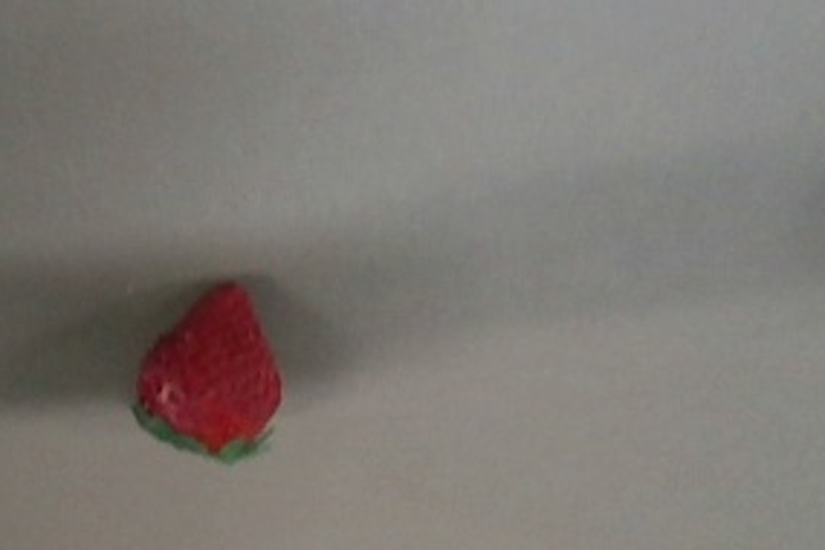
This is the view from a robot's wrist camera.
At what distance from the camera does the small red strawberry seen at (206,398) appear? [cm] Return JSON. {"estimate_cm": 23.5}
Does a 5cm opening suffice to grasp the small red strawberry seen at (206,398) across its width? Return JSON. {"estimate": true}
